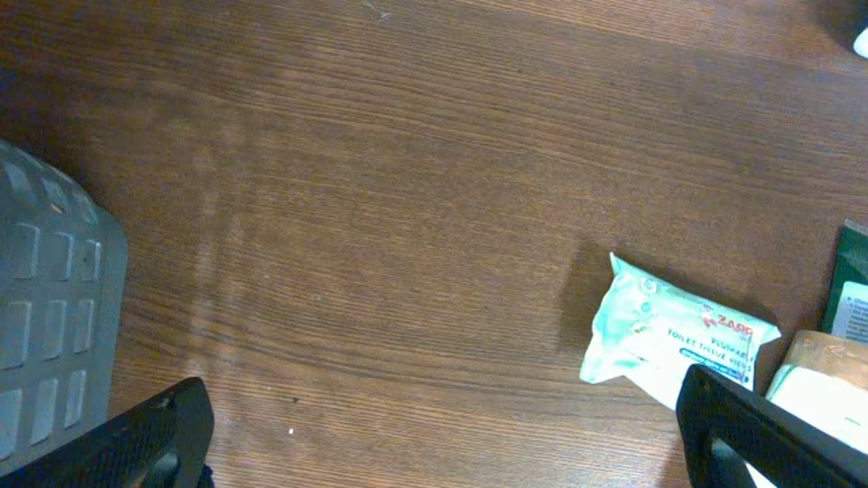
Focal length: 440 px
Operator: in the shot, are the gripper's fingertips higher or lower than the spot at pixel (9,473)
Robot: higher
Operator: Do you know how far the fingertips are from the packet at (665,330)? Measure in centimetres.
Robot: approx. 22.1 centimeters
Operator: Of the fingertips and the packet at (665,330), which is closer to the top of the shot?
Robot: the packet at (665,330)
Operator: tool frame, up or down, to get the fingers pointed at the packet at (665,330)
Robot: down
